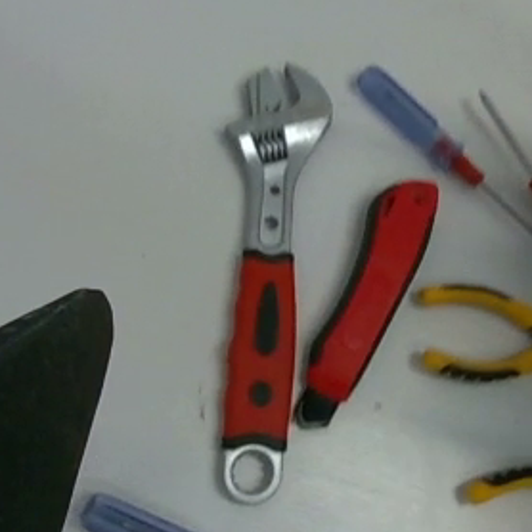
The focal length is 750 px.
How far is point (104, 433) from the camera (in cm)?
37.3
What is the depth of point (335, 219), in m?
0.45
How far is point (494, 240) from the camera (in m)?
0.47
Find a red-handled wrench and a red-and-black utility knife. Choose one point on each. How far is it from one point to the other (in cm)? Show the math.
Red-handled wrench: pixel (263, 307), depth ~ 40.2 cm
Red-and-black utility knife: pixel (374, 297), depth ~ 41.6 cm
Gap across the image ~ 6.0 cm
Depth gap = 41.6 - 40.2 = 1.4 cm
Straight-line distance = sqrt(gap across the image**2 + depth gap**2) = sqrt(6.0**2 + 1.4**2) = 6.2 cm
